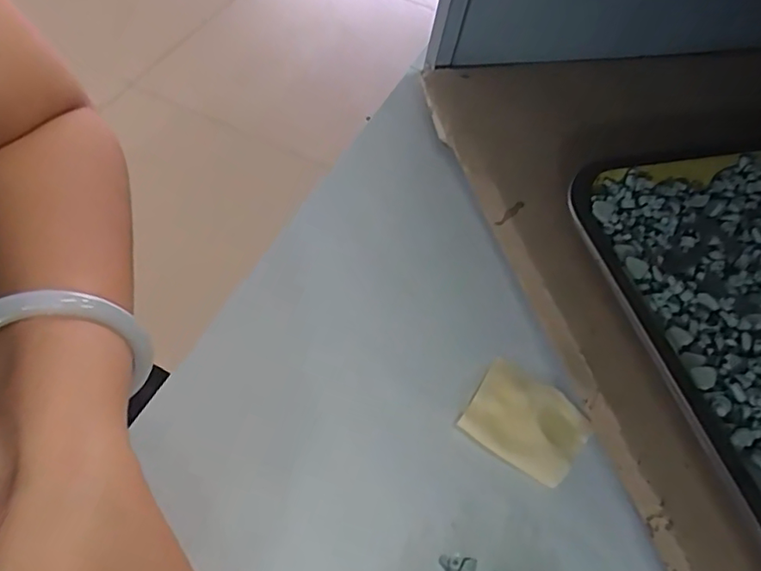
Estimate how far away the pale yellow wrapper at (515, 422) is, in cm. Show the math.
Opposite edges: (476, 389), (577, 452)
Real size ≈ 5.6 cm
Apparent size = sqrt((577 - 476)^2 + (452 - 389)^2) = 119 px
Focal length ≈ 580 px
Distance = focal length * real size / apparent size = 580 * 5.6 / 119 = 27.3 cm
